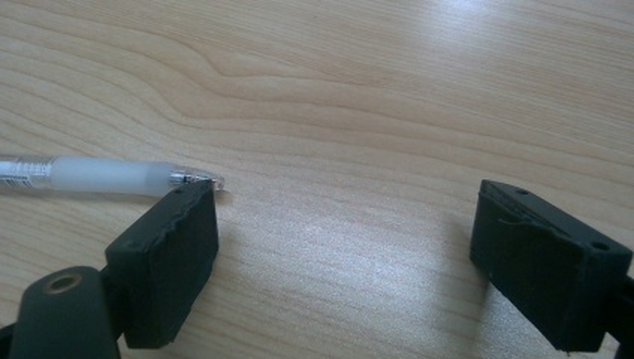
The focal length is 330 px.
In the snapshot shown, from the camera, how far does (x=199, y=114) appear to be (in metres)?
0.129

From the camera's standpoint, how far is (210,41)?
0.149 metres

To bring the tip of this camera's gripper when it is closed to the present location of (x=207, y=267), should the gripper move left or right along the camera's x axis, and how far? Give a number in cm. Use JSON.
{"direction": "left", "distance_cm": 3.9}

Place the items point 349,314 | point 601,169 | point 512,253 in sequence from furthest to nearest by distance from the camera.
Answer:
point 601,169
point 349,314
point 512,253

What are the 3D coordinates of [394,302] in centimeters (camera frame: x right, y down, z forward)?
(2.3, 3.7, 9.6)

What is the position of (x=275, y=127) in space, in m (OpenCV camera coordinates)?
(-0.016, -0.020, 0.126)

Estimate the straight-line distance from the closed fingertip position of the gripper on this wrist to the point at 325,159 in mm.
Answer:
16

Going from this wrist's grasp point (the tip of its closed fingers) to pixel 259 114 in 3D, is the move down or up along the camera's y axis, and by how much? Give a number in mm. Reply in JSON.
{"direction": "up", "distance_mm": 32}

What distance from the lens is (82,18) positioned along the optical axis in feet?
0.517

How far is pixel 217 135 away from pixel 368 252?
2.78 inches

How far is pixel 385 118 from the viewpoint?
5.02 inches

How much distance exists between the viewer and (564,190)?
0.113 meters

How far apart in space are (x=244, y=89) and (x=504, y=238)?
108 mm

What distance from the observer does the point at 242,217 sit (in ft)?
0.356

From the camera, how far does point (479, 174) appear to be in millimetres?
116

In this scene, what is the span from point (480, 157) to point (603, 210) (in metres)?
0.042

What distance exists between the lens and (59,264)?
0.101 m

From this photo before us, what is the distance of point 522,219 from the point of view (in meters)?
0.071

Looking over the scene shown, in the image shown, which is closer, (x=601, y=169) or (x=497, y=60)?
(x=601, y=169)

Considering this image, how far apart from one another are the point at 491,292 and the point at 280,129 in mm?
90

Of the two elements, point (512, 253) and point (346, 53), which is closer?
point (512, 253)

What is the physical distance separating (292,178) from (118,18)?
0.410ft

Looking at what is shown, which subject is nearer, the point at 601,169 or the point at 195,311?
the point at 195,311

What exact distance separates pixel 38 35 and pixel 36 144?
2.62 inches

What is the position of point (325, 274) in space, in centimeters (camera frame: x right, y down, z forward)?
(0.3, 2.9, 10.0)

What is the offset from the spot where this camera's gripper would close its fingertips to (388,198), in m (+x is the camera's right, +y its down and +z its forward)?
(0.016, 0.000, -0.001)

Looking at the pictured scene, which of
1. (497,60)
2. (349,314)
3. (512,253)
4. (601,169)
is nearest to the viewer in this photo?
(512,253)
